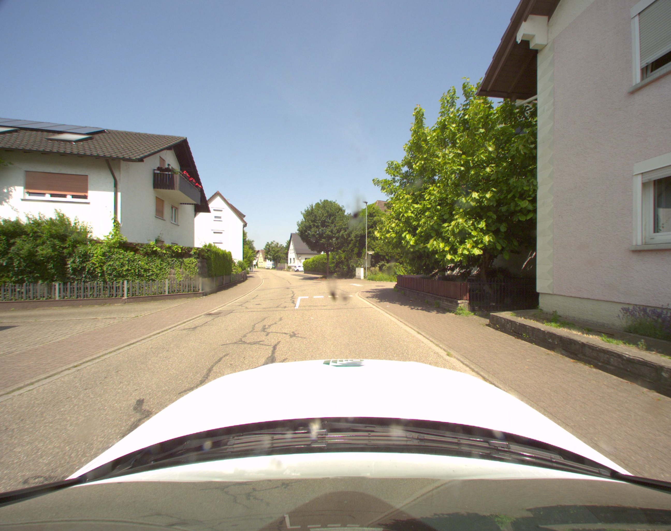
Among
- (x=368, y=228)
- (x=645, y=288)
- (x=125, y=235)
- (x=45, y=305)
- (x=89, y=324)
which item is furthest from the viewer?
(x=368, y=228)

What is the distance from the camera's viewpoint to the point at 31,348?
4.85 meters

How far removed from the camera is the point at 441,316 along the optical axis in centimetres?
701

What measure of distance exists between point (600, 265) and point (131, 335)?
9830mm

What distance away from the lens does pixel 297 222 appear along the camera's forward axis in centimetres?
2541

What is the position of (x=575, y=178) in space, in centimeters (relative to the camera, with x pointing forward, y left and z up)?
(517, -484, 173)

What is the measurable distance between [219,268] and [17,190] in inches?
361

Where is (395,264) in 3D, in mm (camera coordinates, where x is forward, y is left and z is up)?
(24759, -5463, -57)

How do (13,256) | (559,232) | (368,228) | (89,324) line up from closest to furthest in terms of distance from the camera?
(559,232), (89,324), (13,256), (368,228)

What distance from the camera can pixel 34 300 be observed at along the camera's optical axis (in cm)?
970

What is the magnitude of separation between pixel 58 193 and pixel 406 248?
1641 centimetres

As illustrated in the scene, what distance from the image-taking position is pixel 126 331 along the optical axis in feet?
19.8

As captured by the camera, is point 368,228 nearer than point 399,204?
No

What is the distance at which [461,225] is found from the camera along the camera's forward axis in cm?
686

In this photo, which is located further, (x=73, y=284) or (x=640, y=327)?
(x=73, y=284)

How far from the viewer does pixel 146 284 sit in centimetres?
1092

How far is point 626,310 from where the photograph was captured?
12.8 feet

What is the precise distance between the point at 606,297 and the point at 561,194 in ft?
7.47

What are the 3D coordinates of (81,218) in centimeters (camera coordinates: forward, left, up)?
(1220, 1256, 219)

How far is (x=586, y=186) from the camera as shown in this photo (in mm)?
4965

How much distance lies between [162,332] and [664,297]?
9.69 meters

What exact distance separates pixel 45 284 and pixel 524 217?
54.5 ft

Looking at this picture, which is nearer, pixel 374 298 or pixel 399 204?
pixel 399 204
